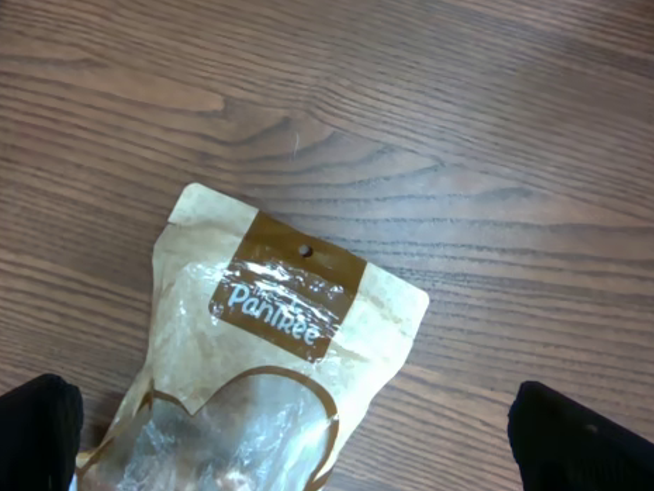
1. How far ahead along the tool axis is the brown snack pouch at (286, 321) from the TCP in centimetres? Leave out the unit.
13.5
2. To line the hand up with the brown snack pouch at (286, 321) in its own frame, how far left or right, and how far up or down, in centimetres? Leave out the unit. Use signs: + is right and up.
(-0.2, -7.8)
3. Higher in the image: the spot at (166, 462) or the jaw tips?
the jaw tips
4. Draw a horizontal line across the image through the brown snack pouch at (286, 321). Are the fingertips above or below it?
below
